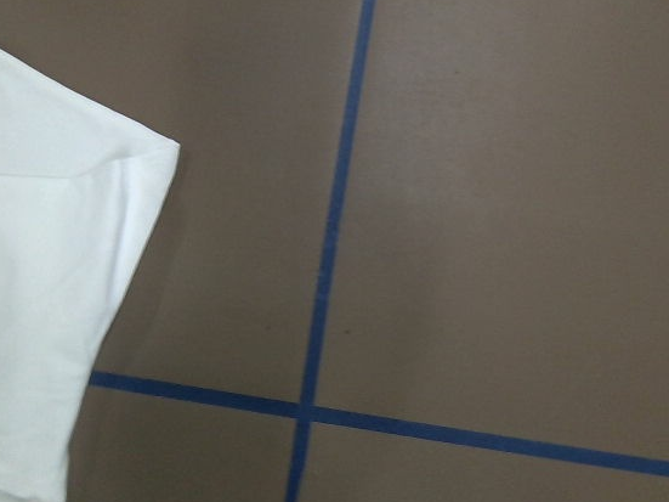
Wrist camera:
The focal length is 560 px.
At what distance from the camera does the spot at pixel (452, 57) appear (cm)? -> That's 43.3 centimeters.
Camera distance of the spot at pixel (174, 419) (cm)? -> 37.3 centimeters or so.
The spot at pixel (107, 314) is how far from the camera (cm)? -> That's 37.6 centimeters.
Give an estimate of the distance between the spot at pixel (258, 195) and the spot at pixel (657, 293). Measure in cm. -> 29.0 centimeters or so.
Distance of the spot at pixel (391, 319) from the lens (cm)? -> About 39.0 centimeters from the camera.
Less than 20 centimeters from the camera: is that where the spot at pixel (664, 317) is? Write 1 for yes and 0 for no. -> 0
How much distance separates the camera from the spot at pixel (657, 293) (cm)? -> Roughly 39.8 centimeters.
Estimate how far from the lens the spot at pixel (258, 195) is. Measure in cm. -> 40.7 centimeters, roughly.
